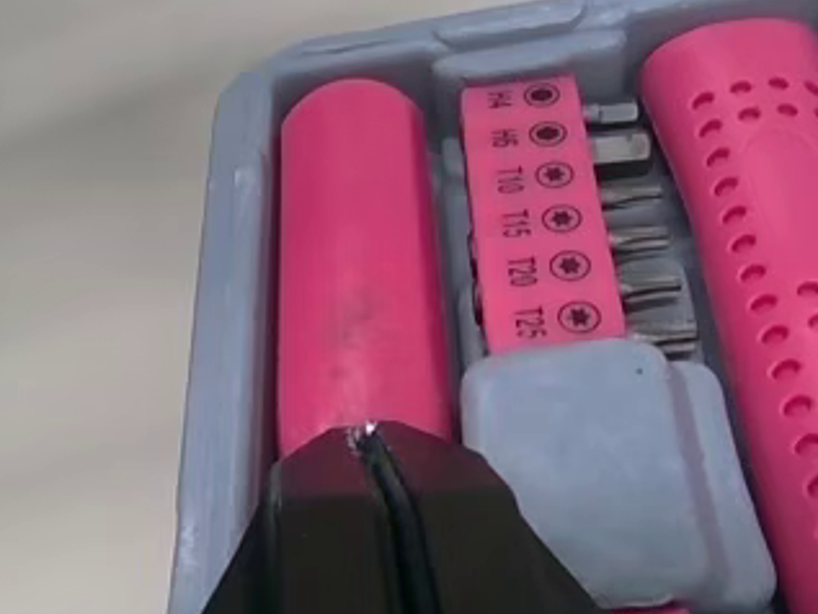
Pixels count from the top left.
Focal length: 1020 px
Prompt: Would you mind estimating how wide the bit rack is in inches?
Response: Maybe 0.6 inches.

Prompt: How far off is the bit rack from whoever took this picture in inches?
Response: About 5.1 inches from the camera.

